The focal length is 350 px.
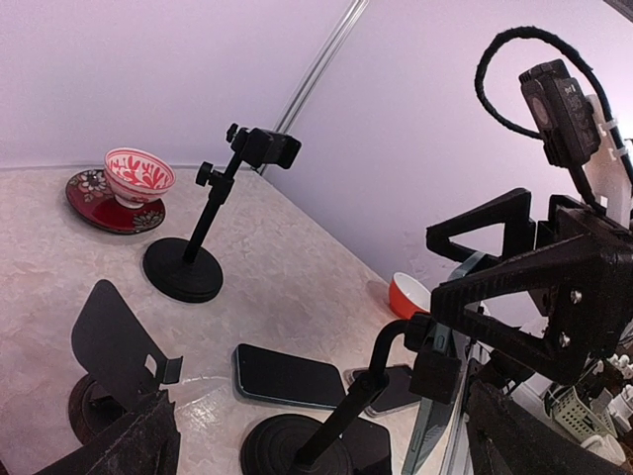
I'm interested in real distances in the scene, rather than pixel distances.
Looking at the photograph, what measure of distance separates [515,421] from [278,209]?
29.69 inches

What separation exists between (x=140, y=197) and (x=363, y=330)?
0.408m

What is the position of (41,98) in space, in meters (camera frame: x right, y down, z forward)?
(-0.410, -0.207, 0.375)

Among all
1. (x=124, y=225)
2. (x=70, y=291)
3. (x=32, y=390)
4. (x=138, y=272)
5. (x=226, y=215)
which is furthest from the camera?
(x=226, y=215)

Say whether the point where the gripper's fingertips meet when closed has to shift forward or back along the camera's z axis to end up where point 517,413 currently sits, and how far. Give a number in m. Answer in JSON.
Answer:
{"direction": "back", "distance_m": 0.024}

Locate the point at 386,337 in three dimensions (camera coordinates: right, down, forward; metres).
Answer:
(0.046, 0.066, 0.223)

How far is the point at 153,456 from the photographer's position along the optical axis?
78 millimetres

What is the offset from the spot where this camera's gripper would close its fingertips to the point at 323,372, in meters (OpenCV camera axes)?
(0.007, 0.121, 0.332)

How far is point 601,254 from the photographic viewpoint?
0.101 metres

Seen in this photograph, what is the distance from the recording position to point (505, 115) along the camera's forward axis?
0.682m

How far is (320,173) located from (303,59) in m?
0.308

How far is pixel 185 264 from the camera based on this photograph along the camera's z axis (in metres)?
0.434

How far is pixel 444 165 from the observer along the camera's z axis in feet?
2.550

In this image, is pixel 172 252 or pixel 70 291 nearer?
pixel 70 291

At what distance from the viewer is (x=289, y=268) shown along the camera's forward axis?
612mm

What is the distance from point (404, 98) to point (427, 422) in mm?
782

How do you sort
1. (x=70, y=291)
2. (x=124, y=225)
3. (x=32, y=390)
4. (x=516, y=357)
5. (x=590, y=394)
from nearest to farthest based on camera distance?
(x=516, y=357) → (x=32, y=390) → (x=70, y=291) → (x=124, y=225) → (x=590, y=394)

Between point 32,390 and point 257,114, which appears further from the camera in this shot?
point 257,114

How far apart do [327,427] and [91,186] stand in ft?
1.530

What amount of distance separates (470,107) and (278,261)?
0.561m

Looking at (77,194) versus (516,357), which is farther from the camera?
(77,194)

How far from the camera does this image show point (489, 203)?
0.217 meters

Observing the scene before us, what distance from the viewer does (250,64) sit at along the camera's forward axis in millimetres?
695

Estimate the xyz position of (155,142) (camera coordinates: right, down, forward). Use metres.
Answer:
(-0.325, -0.191, 0.635)

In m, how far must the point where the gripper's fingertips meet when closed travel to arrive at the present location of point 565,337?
0.104

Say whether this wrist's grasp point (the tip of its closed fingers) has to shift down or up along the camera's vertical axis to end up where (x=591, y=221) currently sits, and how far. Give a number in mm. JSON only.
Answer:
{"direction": "up", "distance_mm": 59}

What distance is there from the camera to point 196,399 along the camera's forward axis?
302 millimetres
